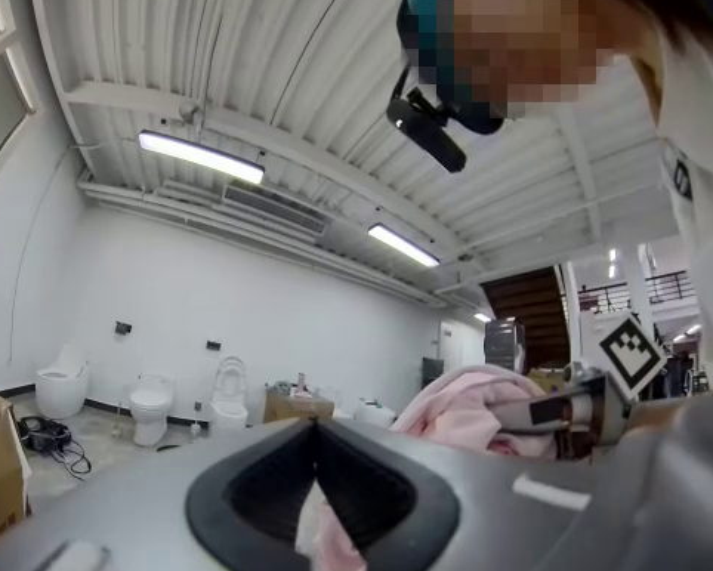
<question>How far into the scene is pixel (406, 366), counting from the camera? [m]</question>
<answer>4.092 m</answer>
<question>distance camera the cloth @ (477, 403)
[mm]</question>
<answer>180 mm</answer>
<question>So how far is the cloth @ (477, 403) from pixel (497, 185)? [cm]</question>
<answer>254.0 cm</answer>
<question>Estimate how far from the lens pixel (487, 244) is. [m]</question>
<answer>3.045 m</answer>
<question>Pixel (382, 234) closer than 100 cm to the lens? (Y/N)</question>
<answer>N</answer>
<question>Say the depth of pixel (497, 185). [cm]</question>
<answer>204.5 cm</answer>
